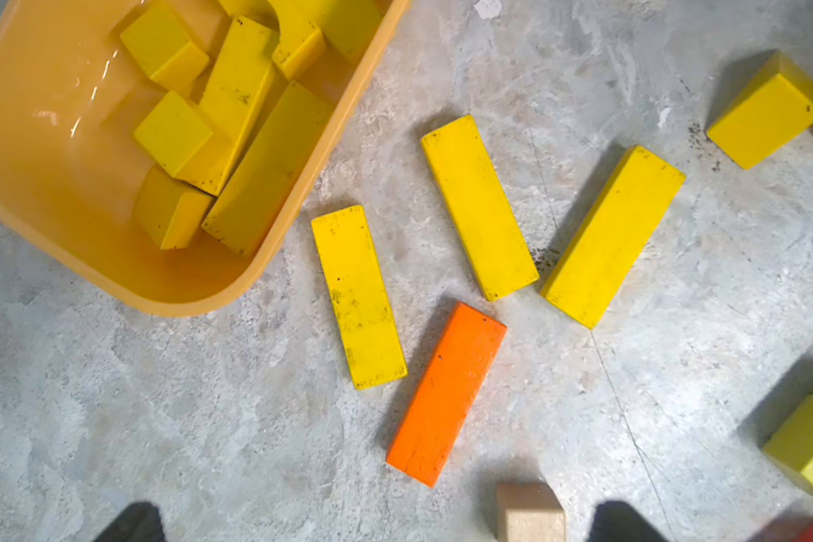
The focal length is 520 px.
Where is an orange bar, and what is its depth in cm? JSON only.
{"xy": [473, 335], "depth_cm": 27.3}
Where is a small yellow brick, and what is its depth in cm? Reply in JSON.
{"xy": [777, 107], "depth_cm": 25.9}
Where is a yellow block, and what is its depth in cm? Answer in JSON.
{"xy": [340, 232], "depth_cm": 28.0}
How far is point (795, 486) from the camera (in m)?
0.27
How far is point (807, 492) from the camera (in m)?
0.27
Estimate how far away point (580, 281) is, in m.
0.27
